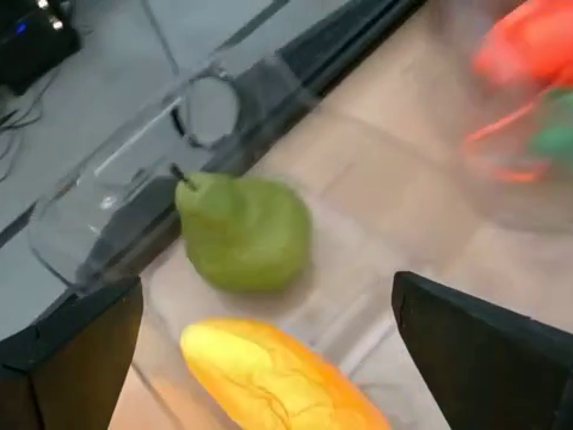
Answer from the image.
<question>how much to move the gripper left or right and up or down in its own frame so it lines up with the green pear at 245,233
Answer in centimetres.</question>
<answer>0.2 to the left, 2.6 down</answer>
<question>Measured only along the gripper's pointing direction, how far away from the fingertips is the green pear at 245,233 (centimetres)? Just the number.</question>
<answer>10.3</answer>
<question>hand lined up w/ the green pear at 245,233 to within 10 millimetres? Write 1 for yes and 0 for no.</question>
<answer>0</answer>
